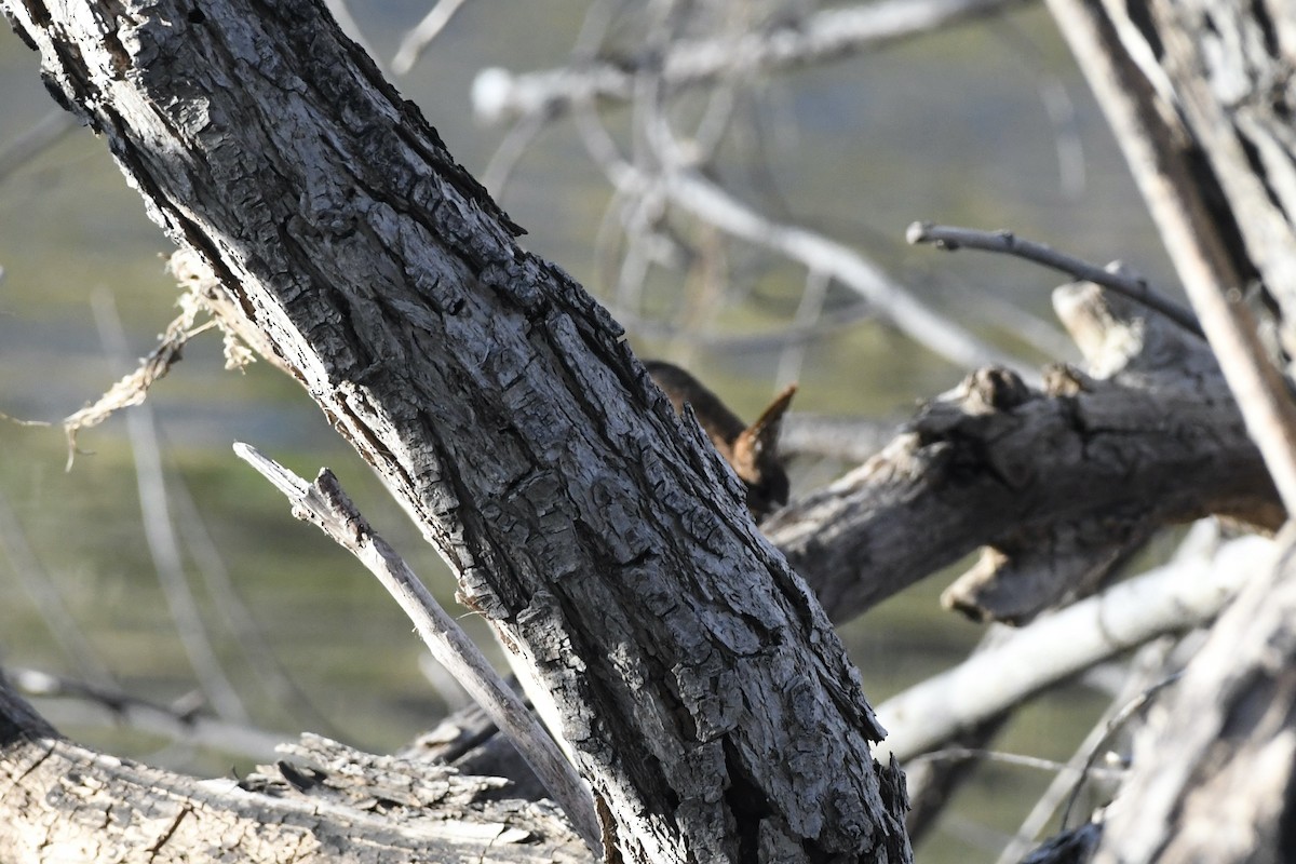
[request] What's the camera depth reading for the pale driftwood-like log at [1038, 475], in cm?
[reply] 84.6 centimeters
